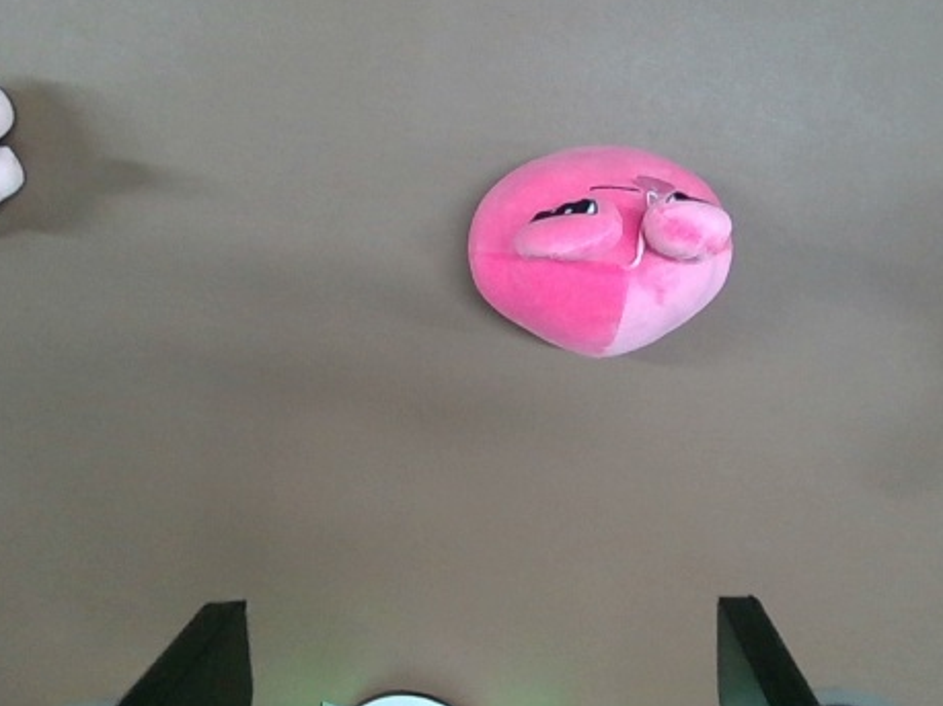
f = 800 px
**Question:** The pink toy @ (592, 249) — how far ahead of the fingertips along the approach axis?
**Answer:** 32.7 cm

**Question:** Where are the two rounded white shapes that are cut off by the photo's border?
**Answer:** At the left edge

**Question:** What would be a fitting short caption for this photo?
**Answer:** Pink plush toy on a plain surface

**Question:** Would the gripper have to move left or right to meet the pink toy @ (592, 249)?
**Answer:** right

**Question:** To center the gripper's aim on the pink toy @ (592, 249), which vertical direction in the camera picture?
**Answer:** up

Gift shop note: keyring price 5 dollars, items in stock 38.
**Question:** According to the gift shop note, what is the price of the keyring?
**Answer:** 5 dollars

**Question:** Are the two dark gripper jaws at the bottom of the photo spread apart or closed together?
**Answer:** They are spread apart.

